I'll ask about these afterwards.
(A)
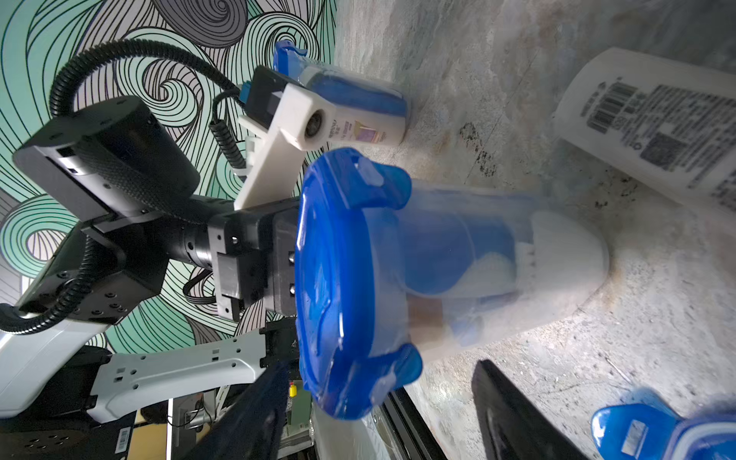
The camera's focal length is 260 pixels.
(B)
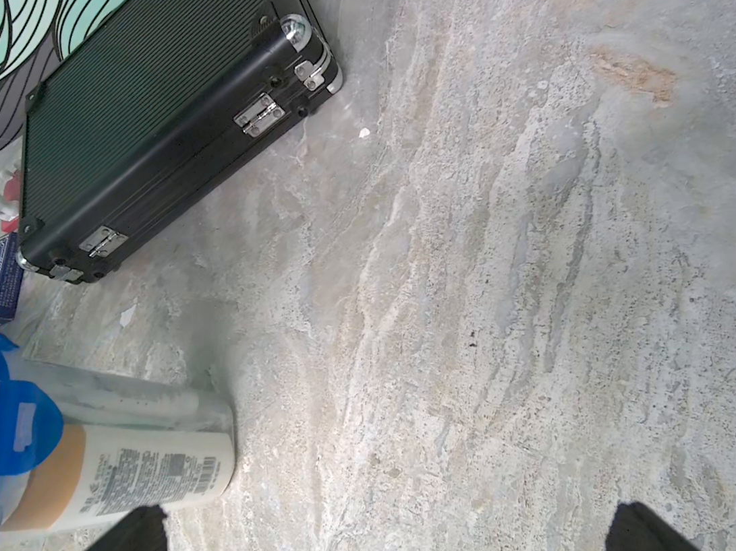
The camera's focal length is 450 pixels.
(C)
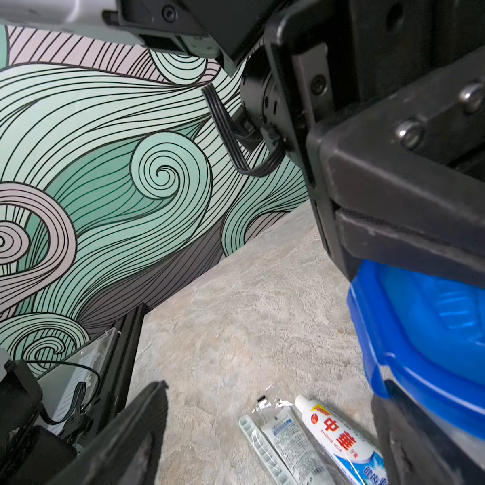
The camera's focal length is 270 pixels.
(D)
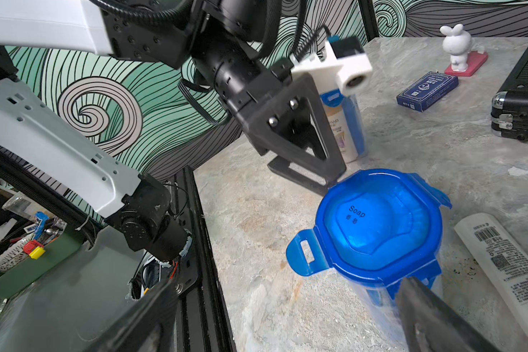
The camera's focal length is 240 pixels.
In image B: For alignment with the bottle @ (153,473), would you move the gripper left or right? Left, as far as I can tell.
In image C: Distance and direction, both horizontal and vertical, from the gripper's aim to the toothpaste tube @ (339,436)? Move 5.1 centimetres to the right and 11.2 centimetres down to align with the toothpaste tube @ (339,436).
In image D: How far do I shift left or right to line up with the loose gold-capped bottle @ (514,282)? Something like 20.3 centimetres to the right.
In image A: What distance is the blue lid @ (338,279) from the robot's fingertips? My estimate: 4.5 centimetres.
